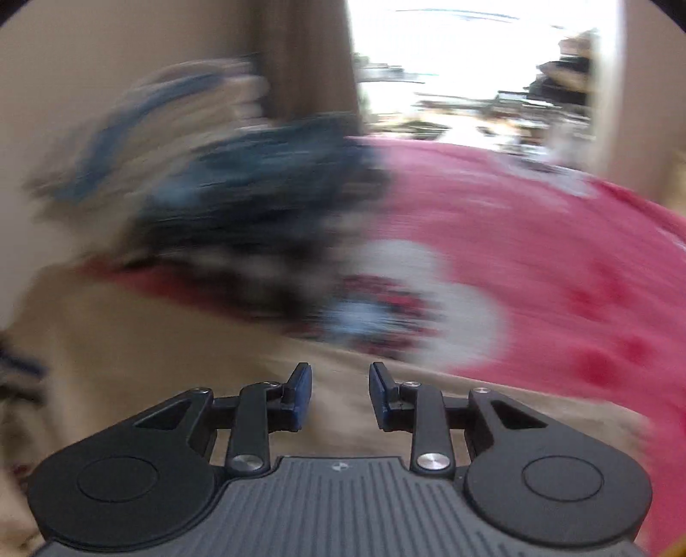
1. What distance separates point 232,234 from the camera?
~0.284 m
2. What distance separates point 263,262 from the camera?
~0.273 m
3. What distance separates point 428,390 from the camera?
~0.089 m
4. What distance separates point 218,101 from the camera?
~0.402 m
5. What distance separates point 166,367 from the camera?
~0.250 m
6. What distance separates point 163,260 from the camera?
~0.314 m
